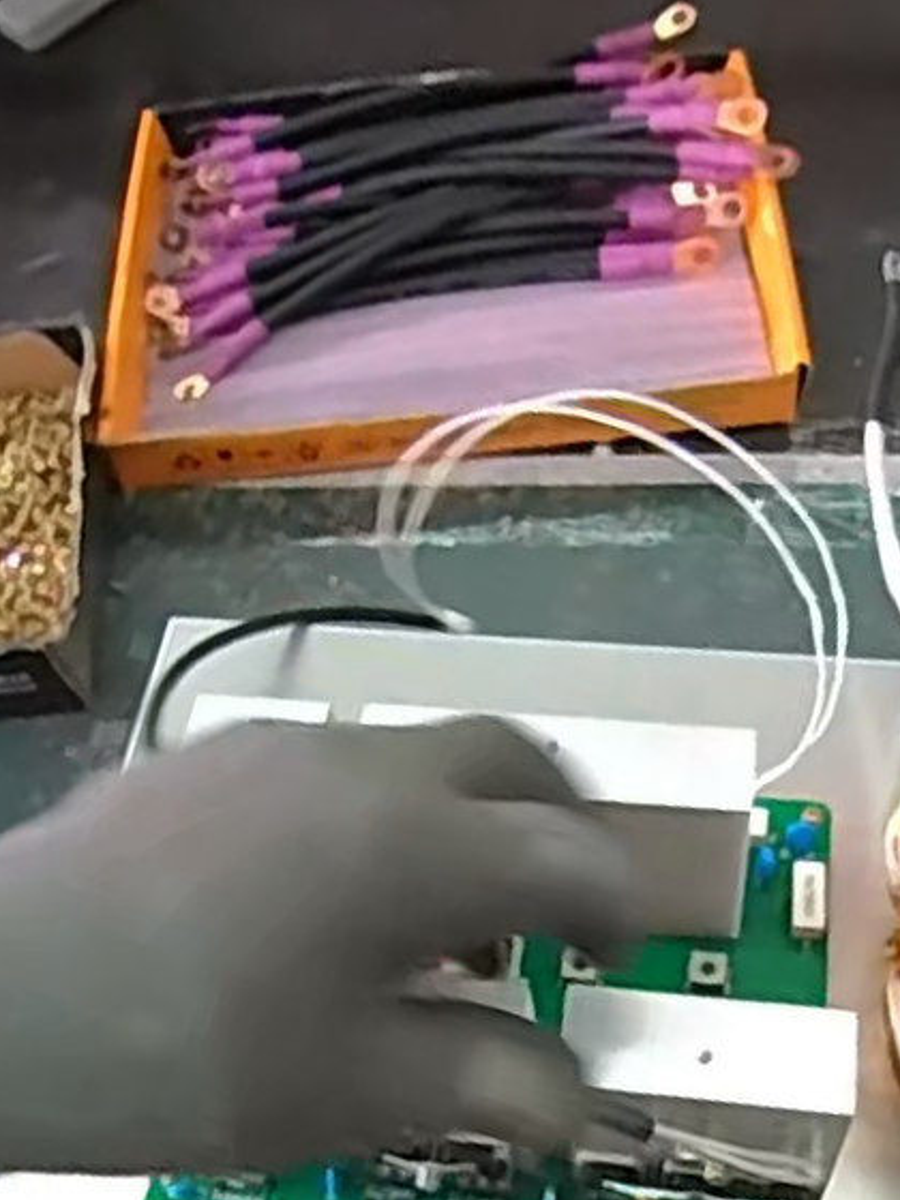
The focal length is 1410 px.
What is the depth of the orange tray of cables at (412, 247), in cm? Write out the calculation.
Edges: (107, 291), (788, 224)
True span ≈ 36.5 cm
Span in the image = √((788 - 107)² + (291 - 224)²) = 684 px
Depth = focal length · true span / span in the image = 1410 · 36.5 / 684 = 75.2 cm
